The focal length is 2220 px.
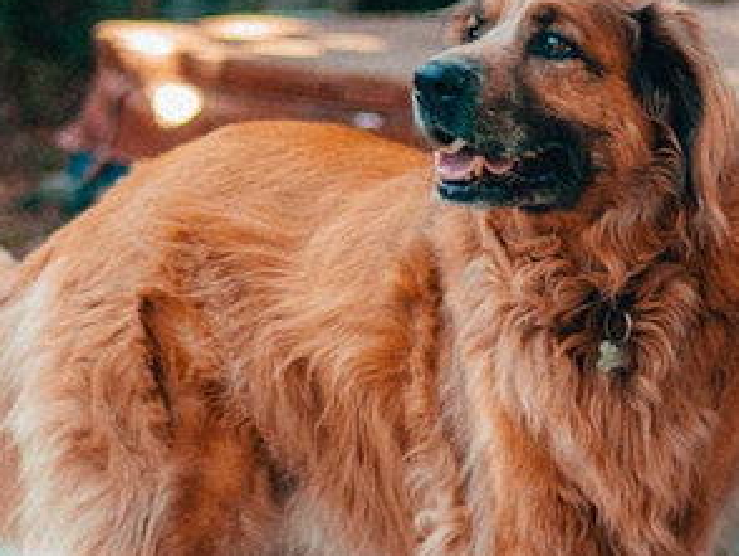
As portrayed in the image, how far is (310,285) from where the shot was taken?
333 cm

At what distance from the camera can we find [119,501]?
131 inches

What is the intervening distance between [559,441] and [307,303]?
19.2 inches

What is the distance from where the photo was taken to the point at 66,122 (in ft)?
35.2

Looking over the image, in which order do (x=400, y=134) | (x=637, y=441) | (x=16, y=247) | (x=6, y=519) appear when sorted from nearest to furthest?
(x=637, y=441), (x=6, y=519), (x=400, y=134), (x=16, y=247)

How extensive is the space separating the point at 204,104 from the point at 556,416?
3.22 m

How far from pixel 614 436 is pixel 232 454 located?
0.64m

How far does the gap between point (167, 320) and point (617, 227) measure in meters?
0.73

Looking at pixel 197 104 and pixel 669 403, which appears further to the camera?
pixel 197 104

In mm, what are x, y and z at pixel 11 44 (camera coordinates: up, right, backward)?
(1124, -1721, -10673)

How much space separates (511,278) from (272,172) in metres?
0.60

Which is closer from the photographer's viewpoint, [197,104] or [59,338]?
[59,338]

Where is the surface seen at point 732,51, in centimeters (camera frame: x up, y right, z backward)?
(63, 101, -629)

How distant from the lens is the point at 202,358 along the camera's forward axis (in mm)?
3358

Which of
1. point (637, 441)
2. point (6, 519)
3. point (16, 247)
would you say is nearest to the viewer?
point (637, 441)

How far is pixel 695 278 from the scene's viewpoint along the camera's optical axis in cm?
305

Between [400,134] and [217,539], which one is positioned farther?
[400,134]

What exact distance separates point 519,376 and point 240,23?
4083 mm

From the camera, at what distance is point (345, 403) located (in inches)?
128

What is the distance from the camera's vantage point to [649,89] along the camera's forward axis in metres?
3.11

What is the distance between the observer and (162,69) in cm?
624

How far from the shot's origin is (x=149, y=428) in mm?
3328

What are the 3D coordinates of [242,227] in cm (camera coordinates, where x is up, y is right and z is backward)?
(8, -20, -345)
